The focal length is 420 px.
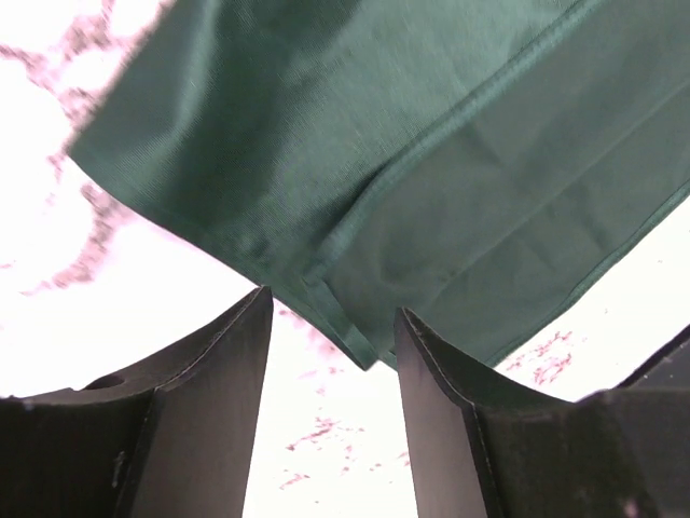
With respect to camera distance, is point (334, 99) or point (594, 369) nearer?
point (334, 99)

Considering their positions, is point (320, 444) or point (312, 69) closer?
point (312, 69)

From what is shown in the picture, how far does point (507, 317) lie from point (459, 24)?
149 mm

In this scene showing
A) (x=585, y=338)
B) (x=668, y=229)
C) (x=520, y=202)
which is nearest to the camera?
(x=520, y=202)

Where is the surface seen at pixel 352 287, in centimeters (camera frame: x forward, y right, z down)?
(20.4, 0.2, 1.1)

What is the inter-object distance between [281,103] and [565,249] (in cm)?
16.2

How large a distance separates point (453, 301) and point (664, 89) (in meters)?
0.139

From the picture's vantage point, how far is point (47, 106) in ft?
0.482

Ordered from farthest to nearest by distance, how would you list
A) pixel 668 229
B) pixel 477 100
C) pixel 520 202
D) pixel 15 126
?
pixel 668 229 → pixel 520 202 → pixel 477 100 → pixel 15 126

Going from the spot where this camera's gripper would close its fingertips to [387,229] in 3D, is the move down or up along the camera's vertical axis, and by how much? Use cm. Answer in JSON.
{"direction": "up", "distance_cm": 3.5}

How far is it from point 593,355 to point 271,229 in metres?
0.218

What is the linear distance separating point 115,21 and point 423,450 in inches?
6.40

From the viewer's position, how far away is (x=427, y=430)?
89 millimetres

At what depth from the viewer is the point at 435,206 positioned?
0.195 m

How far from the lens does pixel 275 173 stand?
0.172 metres

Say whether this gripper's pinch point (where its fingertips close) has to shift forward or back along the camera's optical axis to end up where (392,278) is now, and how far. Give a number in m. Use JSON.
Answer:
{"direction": "forward", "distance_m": 0.057}

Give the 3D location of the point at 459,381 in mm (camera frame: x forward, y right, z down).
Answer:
(82, 22, 23)

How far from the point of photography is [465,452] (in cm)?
5.9

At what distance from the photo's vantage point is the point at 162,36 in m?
0.143

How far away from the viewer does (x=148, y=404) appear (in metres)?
0.066

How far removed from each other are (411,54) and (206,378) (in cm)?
14.2

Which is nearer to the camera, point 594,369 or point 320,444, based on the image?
point 320,444

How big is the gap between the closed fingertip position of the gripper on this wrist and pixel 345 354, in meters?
0.075

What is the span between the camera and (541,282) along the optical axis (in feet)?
0.748

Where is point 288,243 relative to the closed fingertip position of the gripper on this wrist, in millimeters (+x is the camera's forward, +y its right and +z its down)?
(37, -20, -28)

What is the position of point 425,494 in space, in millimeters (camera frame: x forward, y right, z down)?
(92, 17, 51)

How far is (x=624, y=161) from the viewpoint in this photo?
20.5cm
